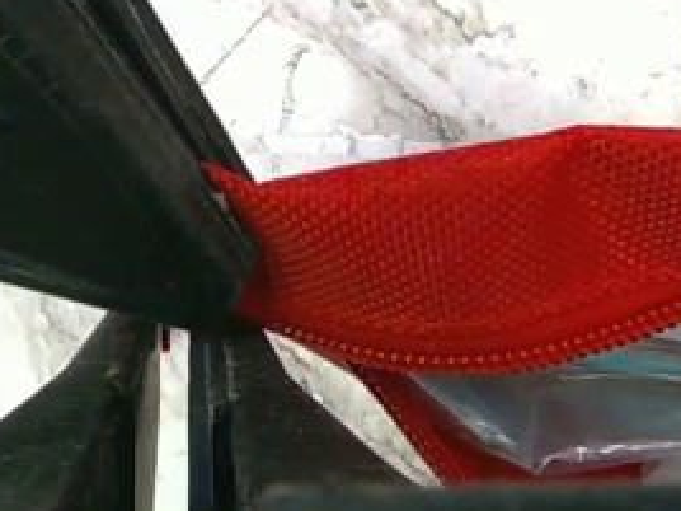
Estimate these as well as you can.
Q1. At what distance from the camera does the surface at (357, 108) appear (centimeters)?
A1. 27.4 centimeters.

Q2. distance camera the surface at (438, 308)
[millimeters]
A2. The camera is 111 millimeters from the surface at (438, 308).

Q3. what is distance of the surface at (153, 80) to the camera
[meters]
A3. 0.104 meters, roughly.

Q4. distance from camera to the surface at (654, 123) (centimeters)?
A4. 25.1 centimeters from the camera.

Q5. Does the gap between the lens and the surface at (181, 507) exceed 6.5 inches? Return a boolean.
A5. true

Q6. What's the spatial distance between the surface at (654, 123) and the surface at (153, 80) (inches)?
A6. Straight line: 6.9 inches.

